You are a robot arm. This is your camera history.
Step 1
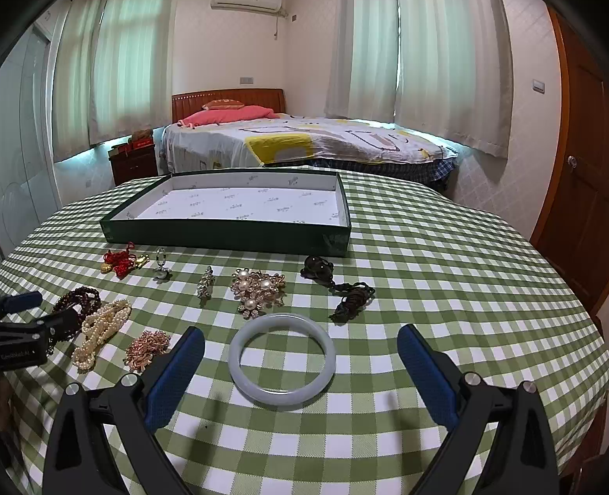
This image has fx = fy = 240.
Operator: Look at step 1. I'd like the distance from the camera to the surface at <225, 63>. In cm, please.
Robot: 203.4 cm.
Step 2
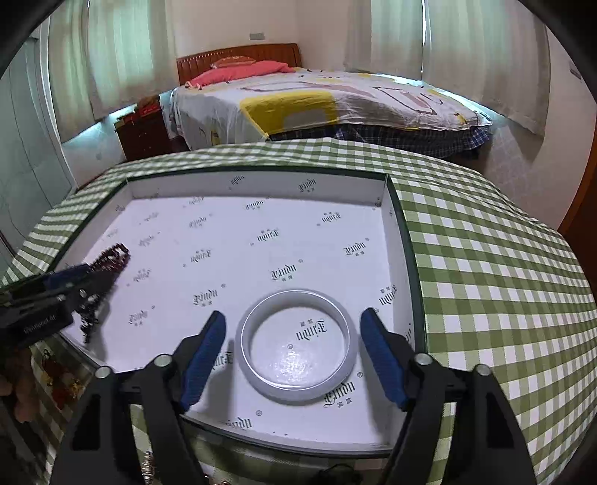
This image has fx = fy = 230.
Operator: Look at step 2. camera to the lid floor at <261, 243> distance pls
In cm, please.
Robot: 18.7 cm.
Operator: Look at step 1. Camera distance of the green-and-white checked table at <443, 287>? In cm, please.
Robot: 21.1 cm.
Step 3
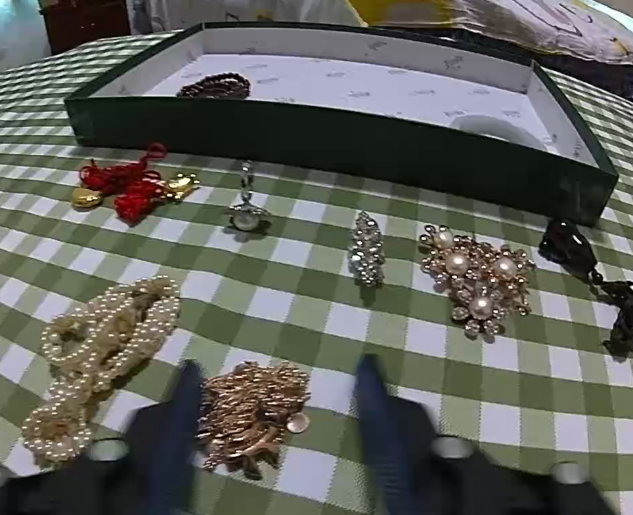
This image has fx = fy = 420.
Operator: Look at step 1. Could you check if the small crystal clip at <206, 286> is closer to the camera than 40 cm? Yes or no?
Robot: Yes.
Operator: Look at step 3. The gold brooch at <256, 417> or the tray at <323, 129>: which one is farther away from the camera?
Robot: The tray.
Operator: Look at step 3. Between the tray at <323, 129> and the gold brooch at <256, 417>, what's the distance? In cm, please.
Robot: 14.2 cm.
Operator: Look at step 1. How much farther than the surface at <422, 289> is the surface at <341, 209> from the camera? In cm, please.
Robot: 10.0 cm.
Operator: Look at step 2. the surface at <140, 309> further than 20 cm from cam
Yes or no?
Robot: No.
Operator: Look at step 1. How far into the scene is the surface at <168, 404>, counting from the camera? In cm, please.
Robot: 6.3 cm.
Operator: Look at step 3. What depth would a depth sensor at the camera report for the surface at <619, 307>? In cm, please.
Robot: 15.4 cm.
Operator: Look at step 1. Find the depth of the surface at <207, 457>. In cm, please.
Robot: 8.2 cm.
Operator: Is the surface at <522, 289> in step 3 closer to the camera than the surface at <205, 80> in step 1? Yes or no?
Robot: Yes.
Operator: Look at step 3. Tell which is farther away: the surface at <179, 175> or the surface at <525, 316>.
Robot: The surface at <179, 175>.
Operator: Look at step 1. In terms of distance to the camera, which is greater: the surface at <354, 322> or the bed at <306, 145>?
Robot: The bed at <306, 145>.
